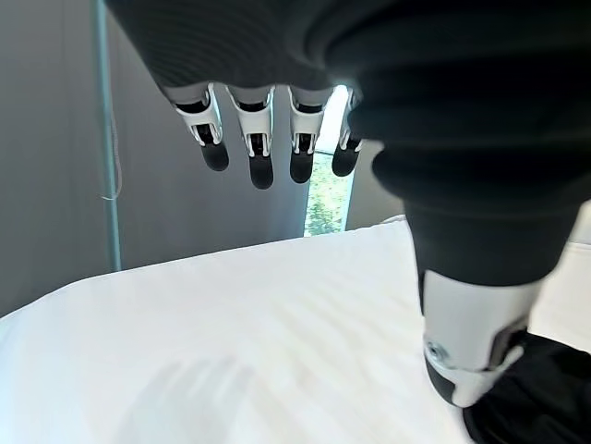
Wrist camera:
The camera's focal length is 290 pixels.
**Point <421, 21> — depth? (Unit: inches) Tell me briefly.**
1.8in, roughly.

**Point <113, 351> — depth? (Unit: inches) Tell me briefly.**
11.0in, roughly.

**Point <163, 330> — depth? (Unit: inches) Tell me briefly.**
12.3in, roughly.

**Point <235, 383> — depth? (Unit: inches) Tell me briefly.**
10.1in, roughly.

**Point <497, 410> — depth? (Unit: inches) Tell me briefly.**
8.9in, roughly.

